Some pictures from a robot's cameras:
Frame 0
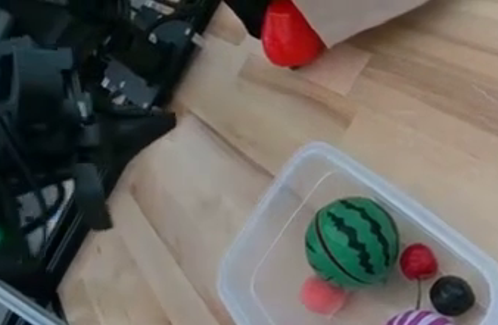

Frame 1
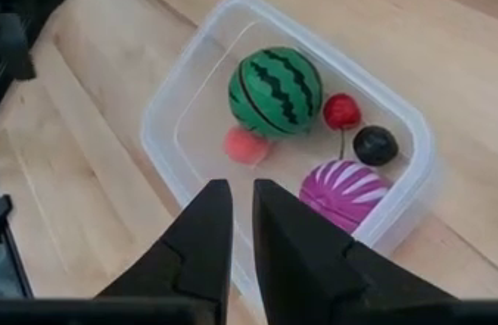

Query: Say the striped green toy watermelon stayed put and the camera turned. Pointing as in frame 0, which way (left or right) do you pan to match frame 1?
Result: right
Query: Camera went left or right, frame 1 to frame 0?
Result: left
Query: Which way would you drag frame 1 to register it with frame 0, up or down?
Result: down
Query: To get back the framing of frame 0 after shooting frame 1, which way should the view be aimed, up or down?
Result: up
